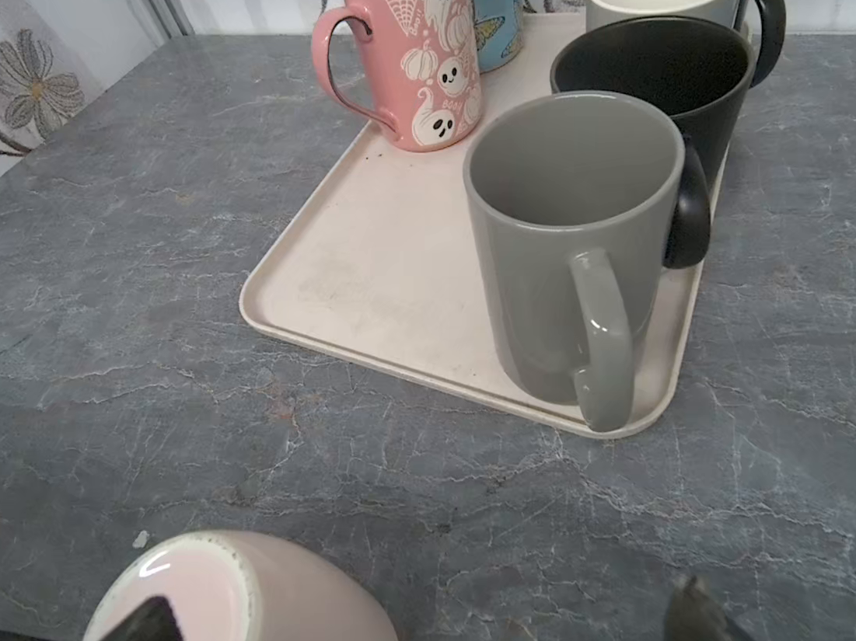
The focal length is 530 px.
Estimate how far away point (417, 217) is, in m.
0.38
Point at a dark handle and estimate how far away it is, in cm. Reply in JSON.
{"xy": [687, 245], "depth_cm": 22.2}
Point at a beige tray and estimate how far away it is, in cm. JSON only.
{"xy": [365, 283], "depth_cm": 34.8}
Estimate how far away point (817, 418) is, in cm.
23.9
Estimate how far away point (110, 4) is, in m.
0.68
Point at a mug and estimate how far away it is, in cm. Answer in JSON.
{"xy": [407, 5], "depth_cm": 33.7}
